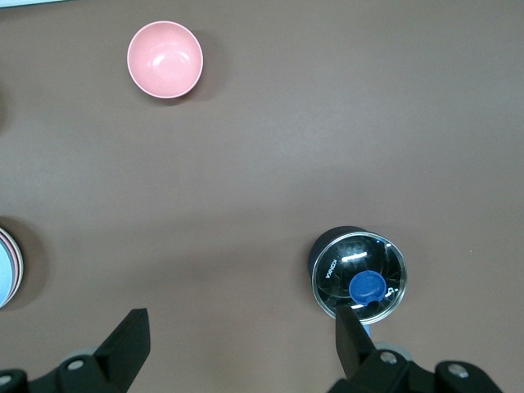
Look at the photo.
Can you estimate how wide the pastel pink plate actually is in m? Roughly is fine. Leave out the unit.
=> 0.14
